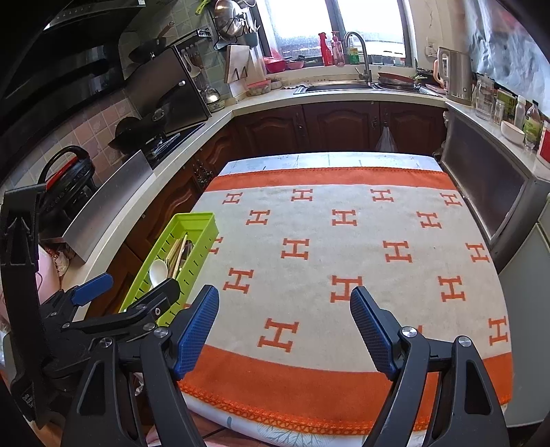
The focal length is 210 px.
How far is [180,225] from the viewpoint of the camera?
452mm

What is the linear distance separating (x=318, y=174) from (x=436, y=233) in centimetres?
31.1

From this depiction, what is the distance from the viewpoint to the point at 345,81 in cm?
108.1

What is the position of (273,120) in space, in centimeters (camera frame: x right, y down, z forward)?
(-5.4, -57.0, 93.0)

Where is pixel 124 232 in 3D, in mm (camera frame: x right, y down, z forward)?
(-387, -8, 405)

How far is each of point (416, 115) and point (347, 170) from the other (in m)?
0.686

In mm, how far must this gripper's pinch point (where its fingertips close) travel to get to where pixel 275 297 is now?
189

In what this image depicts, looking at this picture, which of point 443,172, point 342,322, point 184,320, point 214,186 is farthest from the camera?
point 214,186

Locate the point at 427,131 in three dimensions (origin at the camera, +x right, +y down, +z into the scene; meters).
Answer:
(0.721, -0.531, 0.786)

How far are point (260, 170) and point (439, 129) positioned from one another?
3.094 feet

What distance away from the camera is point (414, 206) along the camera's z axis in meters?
0.374

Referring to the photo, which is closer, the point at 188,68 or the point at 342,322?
the point at 342,322

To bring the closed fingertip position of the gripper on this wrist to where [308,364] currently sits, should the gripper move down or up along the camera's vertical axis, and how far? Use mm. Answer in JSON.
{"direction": "down", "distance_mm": 127}

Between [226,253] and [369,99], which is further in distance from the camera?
[369,99]

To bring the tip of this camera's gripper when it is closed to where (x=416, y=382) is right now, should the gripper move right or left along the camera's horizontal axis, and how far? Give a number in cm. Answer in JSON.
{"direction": "right", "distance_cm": 4.3}

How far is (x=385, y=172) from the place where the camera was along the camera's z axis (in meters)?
0.463

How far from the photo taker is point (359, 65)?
96.2 cm

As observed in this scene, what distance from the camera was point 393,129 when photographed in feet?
2.745

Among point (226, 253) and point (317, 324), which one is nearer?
point (317, 324)

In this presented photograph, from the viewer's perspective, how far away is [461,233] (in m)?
0.301

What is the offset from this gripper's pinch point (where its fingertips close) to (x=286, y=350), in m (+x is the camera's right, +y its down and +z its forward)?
(0.001, 0.115, 0.122)

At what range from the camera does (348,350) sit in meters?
0.233

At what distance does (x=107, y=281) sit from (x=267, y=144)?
1026 mm

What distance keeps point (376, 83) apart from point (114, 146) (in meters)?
1.437

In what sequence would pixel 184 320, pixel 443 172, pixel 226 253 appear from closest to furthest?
pixel 184 320, pixel 226 253, pixel 443 172

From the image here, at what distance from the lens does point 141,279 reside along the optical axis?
1.113ft

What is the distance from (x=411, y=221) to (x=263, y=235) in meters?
0.287
